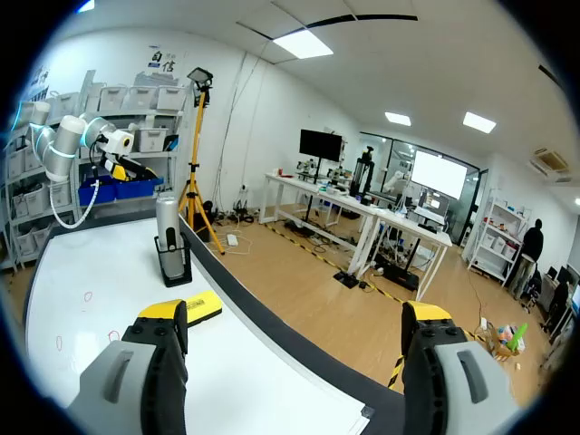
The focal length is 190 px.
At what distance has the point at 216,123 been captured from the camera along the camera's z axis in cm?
221.9

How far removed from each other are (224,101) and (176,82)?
851mm

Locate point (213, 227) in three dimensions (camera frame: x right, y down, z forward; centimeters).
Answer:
(-108.3, 7.0, 239.0)

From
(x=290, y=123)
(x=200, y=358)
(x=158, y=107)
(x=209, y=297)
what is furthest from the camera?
(x=290, y=123)

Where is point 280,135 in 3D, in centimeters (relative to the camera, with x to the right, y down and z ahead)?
(-25.4, -154.3, 317.1)

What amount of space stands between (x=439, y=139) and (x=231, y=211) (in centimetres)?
536.7

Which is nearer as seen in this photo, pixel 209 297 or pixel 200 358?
pixel 200 358

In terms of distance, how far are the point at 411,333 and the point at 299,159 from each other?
3953 millimetres

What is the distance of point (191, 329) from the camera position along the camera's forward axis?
0.889ft

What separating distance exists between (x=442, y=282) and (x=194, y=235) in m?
2.972

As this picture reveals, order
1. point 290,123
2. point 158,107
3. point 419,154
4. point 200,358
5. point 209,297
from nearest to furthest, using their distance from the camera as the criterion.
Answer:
point 200,358 → point 209,297 → point 158,107 → point 419,154 → point 290,123

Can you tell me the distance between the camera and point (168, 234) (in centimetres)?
33.7

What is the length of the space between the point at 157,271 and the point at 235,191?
2681 mm

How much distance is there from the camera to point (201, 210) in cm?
178.8

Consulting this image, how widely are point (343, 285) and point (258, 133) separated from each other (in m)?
2.542

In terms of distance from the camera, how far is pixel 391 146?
4935 mm

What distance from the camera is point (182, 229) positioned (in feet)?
2.005

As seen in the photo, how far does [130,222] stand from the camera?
0.545 meters

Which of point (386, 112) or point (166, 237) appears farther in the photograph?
point (386, 112)

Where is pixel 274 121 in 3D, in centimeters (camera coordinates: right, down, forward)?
(-35.0, -170.3, 293.6)

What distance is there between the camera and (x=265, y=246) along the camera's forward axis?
2198 mm

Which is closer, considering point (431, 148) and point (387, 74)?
point (387, 74)

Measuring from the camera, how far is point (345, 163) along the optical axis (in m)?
5.286
